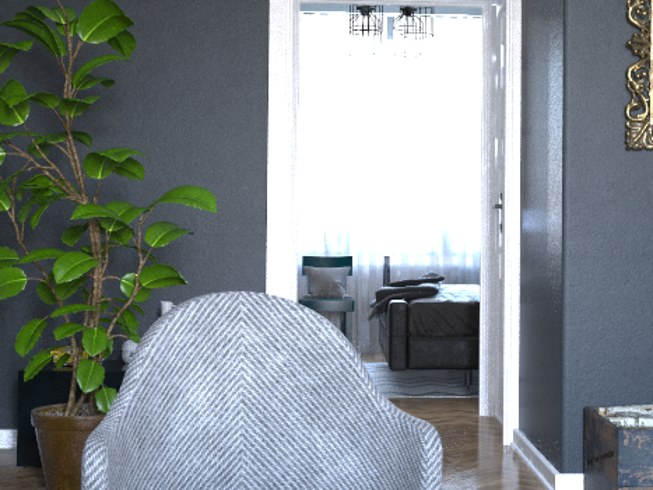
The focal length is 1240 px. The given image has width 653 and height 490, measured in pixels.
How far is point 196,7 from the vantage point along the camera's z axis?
5.61 m

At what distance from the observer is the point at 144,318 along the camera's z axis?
562 centimetres

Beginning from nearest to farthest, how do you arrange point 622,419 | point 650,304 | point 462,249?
1. point 622,419
2. point 650,304
3. point 462,249

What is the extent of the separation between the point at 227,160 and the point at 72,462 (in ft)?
5.60

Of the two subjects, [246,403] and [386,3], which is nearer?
[246,403]

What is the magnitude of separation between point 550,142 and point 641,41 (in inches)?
21.6

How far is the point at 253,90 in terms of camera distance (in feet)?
18.4

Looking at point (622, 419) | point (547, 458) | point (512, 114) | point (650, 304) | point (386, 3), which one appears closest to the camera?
point (622, 419)

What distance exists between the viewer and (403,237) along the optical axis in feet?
33.2

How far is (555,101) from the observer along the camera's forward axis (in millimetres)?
4630

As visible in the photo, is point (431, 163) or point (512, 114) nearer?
point (512, 114)

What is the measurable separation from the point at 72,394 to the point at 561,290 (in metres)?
1.78

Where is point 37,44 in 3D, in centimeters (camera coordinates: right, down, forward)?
(-128, -89, 562)

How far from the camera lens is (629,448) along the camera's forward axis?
387cm

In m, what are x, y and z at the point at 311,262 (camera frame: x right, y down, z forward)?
(-0.12, 0.14, 10.06)

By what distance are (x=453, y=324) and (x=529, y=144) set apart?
233cm

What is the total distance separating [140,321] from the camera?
5622 mm

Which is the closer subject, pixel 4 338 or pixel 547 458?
pixel 547 458

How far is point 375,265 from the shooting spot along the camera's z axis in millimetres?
10124

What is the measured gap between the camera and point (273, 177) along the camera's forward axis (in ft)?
18.3

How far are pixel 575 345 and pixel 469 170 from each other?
5755 mm

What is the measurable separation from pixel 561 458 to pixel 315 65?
617 cm

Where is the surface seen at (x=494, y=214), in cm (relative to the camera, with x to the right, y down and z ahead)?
(89, -16, 650)
